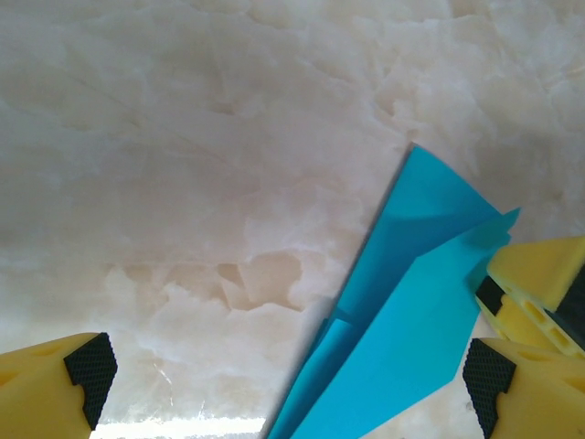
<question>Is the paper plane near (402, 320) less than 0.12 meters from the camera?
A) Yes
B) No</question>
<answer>B</answer>
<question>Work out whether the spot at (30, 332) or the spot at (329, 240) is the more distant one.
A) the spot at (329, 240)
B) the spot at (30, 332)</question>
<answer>A</answer>
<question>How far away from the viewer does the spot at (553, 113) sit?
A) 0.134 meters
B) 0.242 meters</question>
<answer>B</answer>
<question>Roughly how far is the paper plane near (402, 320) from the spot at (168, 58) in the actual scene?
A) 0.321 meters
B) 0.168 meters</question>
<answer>B</answer>
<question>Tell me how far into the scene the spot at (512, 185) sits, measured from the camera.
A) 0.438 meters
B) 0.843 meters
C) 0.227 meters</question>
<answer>C</answer>
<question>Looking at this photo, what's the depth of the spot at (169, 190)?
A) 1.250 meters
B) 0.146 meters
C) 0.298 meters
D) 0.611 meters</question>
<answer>B</answer>
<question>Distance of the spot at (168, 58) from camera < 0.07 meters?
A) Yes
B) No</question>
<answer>B</answer>
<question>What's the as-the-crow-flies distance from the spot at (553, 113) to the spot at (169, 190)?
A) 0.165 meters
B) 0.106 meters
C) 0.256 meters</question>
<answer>C</answer>
